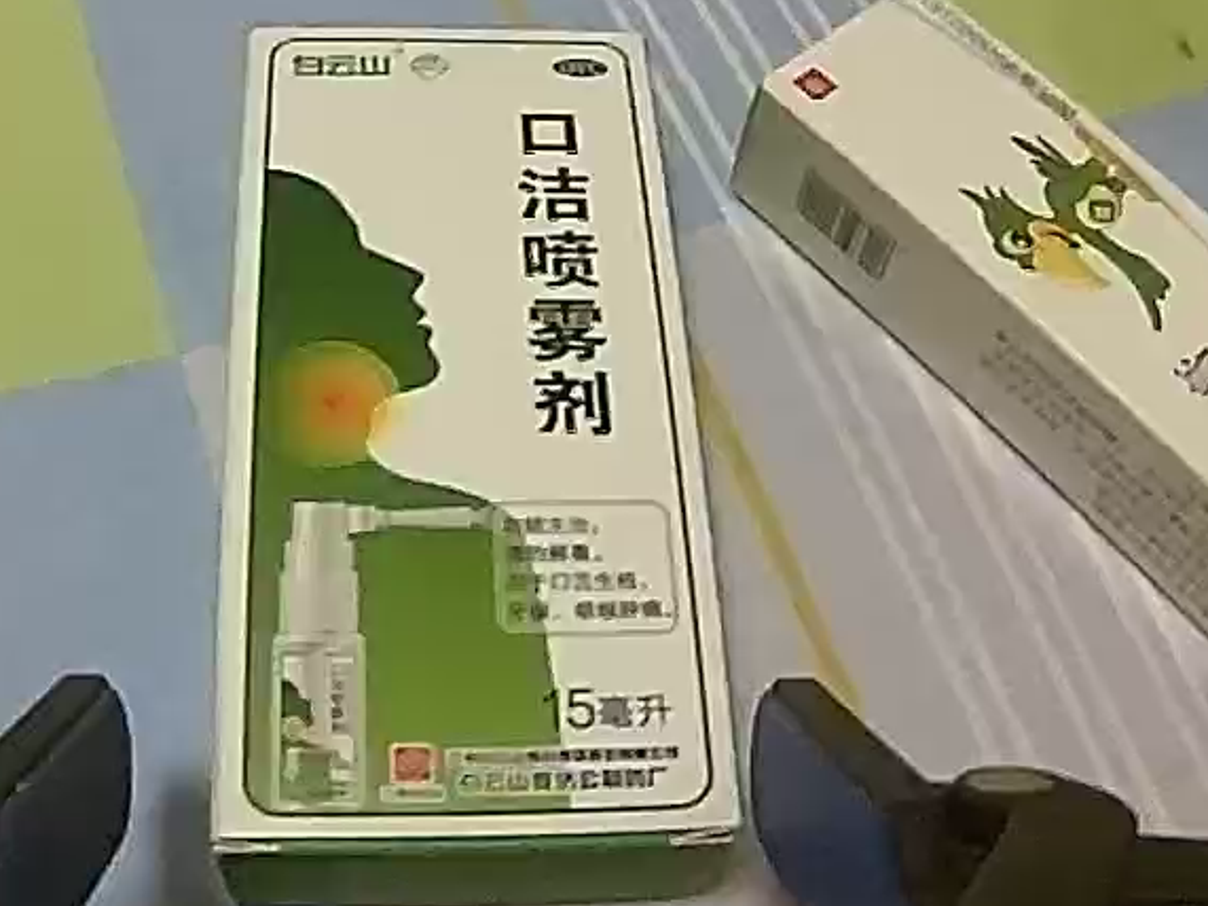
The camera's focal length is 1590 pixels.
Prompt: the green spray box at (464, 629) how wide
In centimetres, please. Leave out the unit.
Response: 5.6

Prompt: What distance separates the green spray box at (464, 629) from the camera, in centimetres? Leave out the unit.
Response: 17.5

